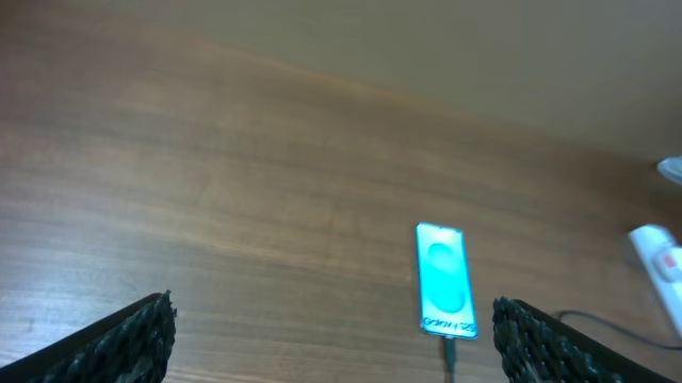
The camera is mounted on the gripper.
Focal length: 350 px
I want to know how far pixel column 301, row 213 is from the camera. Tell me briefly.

Pixel column 301, row 213 sits about 441 millimeters away.

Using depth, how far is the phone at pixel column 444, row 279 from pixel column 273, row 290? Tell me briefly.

Roughly 212 millimeters.

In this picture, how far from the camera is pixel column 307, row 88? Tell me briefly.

Its depth is about 585 millimeters.

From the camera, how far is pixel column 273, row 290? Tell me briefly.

Roughly 374 millimeters.

